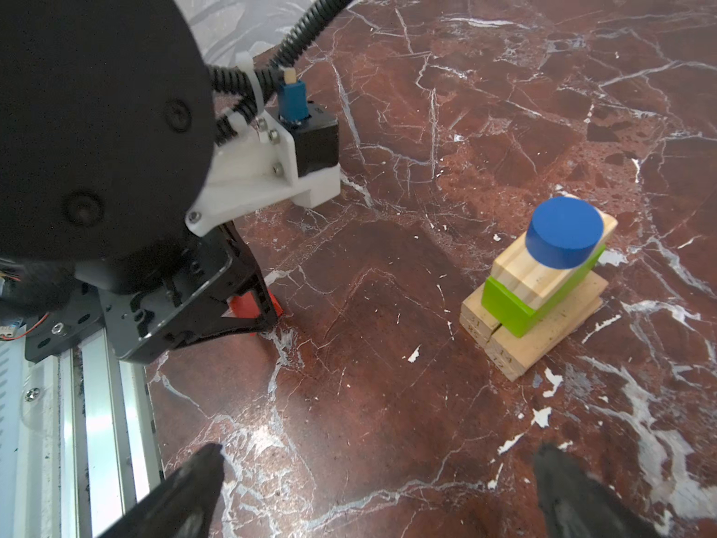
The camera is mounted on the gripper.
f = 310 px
**Is the tower at pixel (536, 337) leftwards compared to the claw?**
No

**Compute the lateral displacement of the blue disc at pixel (564, 237) from the center of the fingertips. Answer in a sentence.**
That's 8.8 centimetres to the right.

**In gripper-forward terms, how far away is the tower at pixel (536, 337) from the tips? Tell me briefly.**
8.5 centimetres from the fingertips.

**From the tips of the fingers, how far forward along the approach axis is the blue disc at pixel (564, 237)? Tell me briefly.**
Still 7.3 centimetres.

